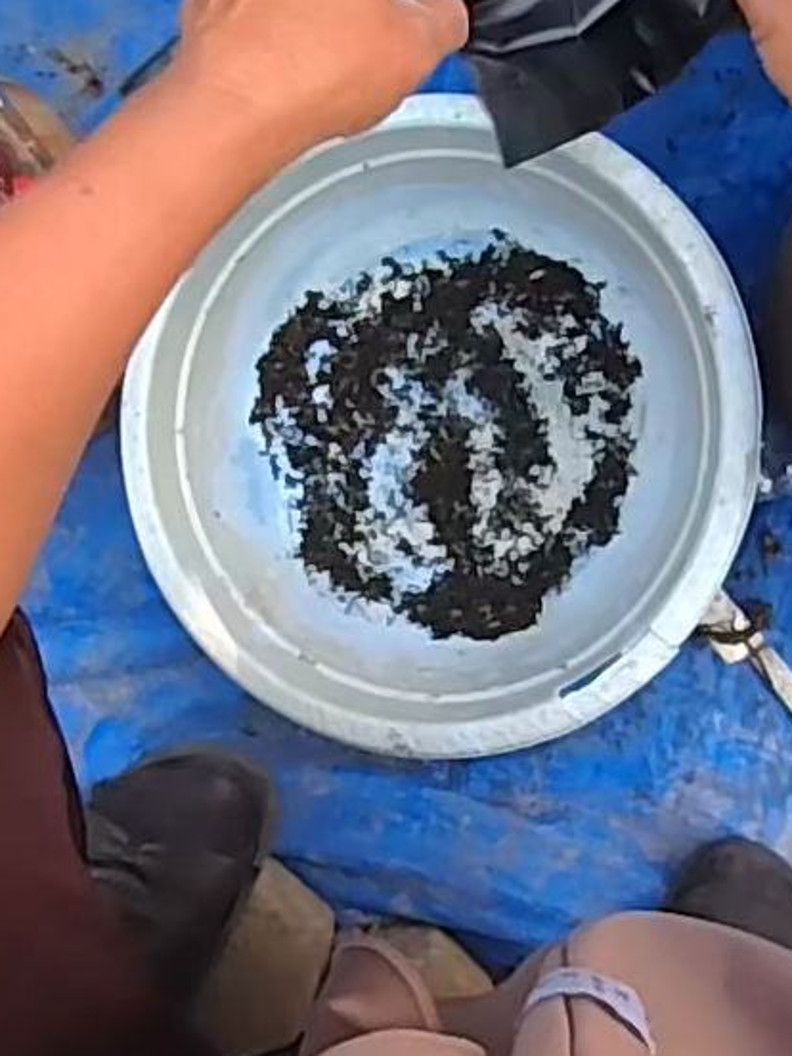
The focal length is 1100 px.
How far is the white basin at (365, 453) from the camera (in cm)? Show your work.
Endpoints: (440, 92), (440, 759)
Physical span ≈ 34.0 cm
Span in the image = 759 − 92 = 667 px
Distance from the camera = focal length × physical span ÷ span in the image = 1100 × 34.0 ÷ 667 = 56.1 cm
